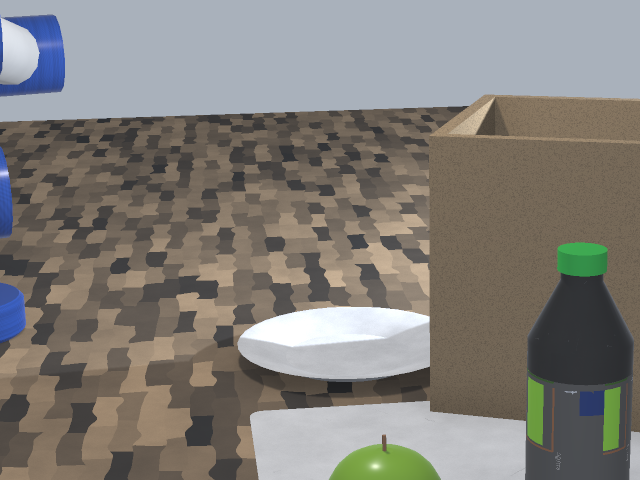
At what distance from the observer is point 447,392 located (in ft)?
3.634

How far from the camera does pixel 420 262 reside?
1535mm

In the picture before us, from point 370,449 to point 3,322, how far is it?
21.00 inches

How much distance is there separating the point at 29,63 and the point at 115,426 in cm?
53.5

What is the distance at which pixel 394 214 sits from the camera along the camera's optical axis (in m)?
1.748

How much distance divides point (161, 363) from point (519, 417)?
328 mm

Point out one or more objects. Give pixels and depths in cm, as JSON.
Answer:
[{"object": "plate", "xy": [340, 343], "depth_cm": 126.9}]

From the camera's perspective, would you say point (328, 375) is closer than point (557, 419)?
No

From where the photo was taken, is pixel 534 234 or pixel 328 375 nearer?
pixel 534 234

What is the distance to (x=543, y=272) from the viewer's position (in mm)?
1059

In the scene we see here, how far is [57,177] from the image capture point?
6.581 ft

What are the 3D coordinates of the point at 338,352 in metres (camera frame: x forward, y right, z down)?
(1.246, 0.016, 0.099)

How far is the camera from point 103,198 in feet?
6.137

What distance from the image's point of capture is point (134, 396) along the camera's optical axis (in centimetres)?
116.4

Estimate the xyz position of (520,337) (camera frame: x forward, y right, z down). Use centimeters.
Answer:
(107.7, 15.2, 7.4)

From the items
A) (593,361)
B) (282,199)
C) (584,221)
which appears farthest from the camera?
(282,199)

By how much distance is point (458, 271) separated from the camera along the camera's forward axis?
3.543 ft

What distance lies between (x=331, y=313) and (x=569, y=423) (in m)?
0.483
